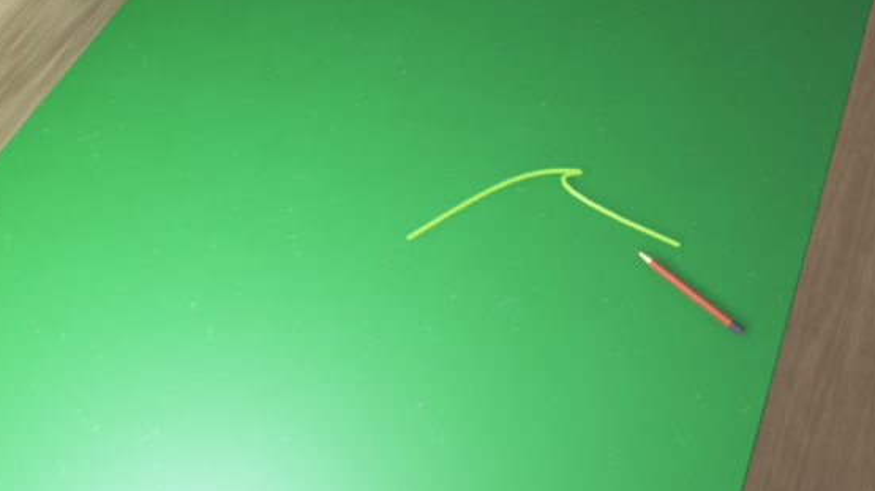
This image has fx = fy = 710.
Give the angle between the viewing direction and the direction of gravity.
25°
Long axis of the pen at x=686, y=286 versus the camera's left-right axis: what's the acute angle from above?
44°
